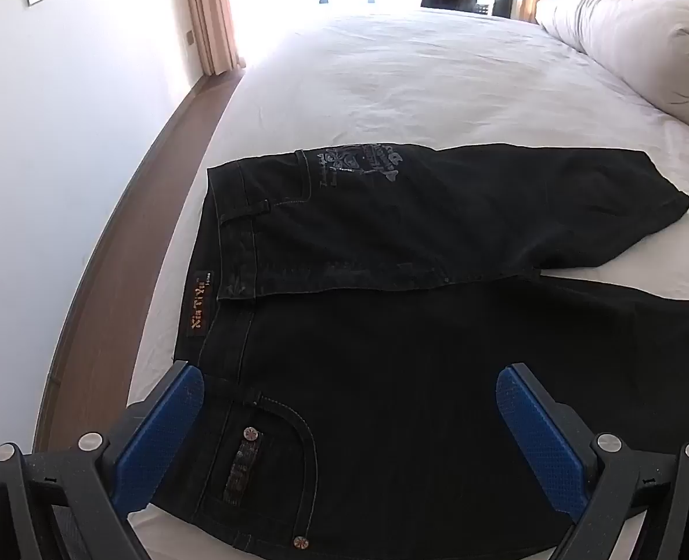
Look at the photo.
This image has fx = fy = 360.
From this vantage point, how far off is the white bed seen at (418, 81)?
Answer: ~58.1 centimeters
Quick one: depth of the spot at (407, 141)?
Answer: ~44.3 centimeters
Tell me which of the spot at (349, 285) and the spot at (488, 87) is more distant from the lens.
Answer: The spot at (488, 87)
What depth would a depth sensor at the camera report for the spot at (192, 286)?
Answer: ~23.6 centimeters
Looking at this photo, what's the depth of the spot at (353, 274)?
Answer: ~25.8 centimeters
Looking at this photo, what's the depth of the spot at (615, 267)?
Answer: ~31.0 centimeters
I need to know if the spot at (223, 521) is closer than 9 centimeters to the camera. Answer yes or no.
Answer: No
